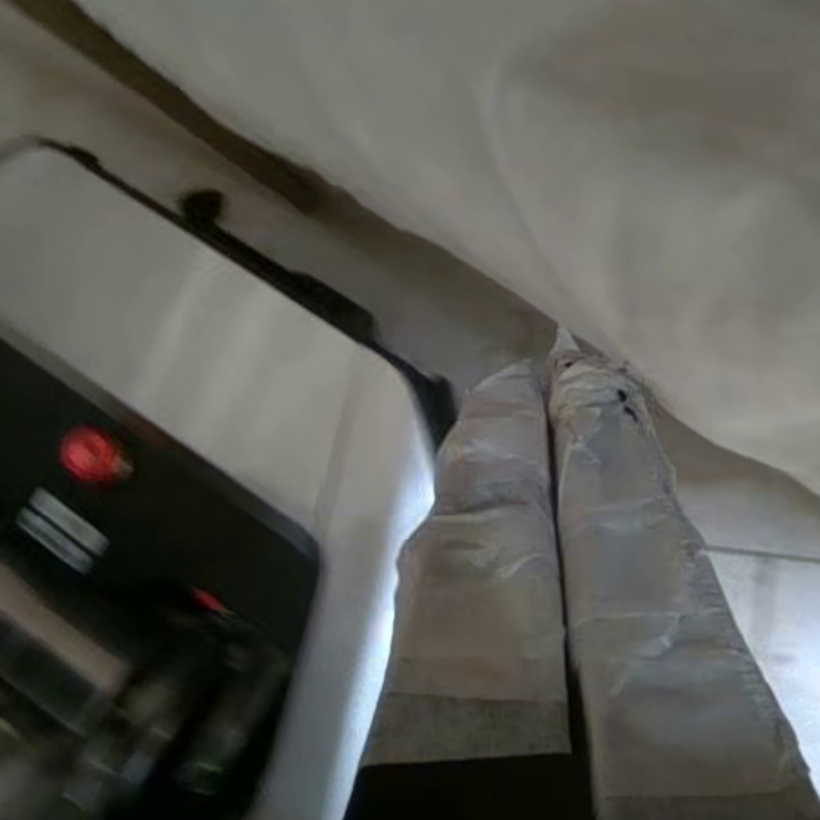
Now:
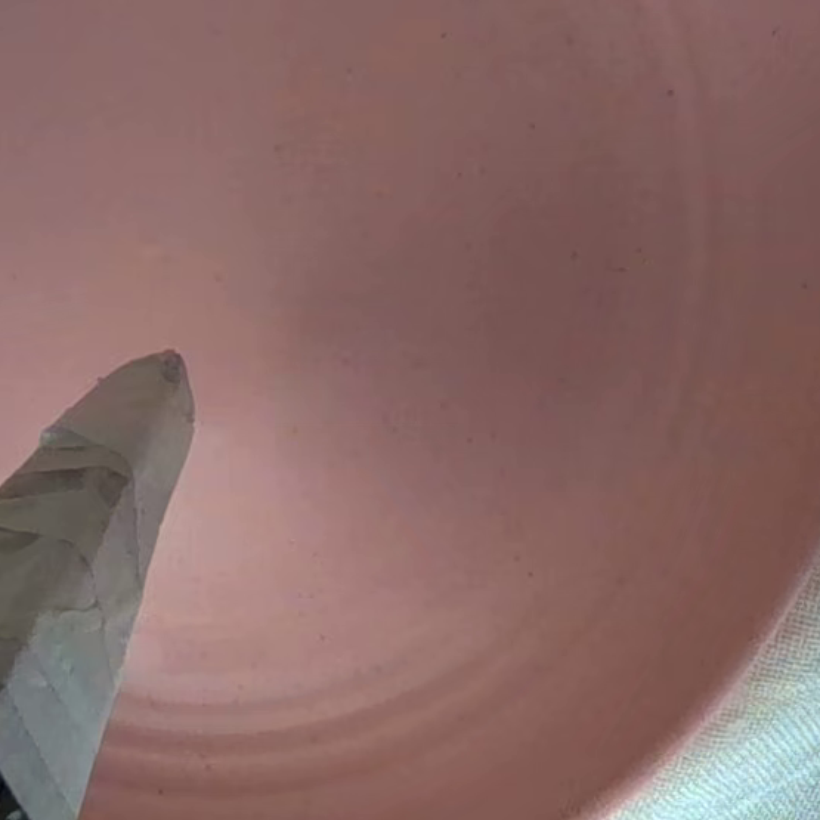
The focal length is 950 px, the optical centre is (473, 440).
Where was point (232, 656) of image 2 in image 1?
out of view
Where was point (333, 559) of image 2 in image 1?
out of view
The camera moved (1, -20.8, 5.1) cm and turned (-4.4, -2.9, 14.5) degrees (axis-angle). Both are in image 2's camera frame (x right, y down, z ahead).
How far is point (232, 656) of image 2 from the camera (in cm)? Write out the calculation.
In image 1: out of view, so can't triangulate
Depth ≈ 14.3 cm
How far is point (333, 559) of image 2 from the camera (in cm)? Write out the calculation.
In image 1: out of view, so can't triangulate
Depth ≈ 14.1 cm
